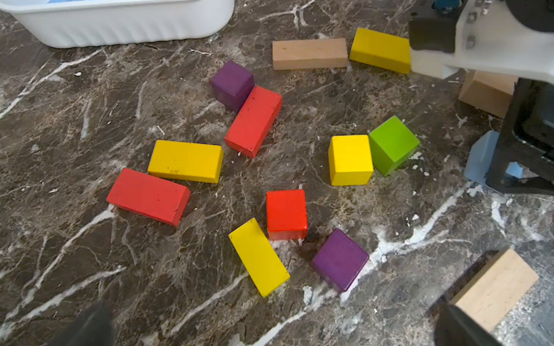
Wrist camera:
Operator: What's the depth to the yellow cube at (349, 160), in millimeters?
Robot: 256 mm, roughly.
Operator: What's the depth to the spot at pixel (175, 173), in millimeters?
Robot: 275 mm, roughly.
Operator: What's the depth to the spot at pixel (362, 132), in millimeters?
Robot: 298 mm, roughly.
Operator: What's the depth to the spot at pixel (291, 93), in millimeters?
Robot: 315 mm, roughly.
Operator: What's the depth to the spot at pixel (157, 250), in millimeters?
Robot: 267 mm, roughly.
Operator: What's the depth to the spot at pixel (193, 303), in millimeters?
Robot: 253 mm, roughly.
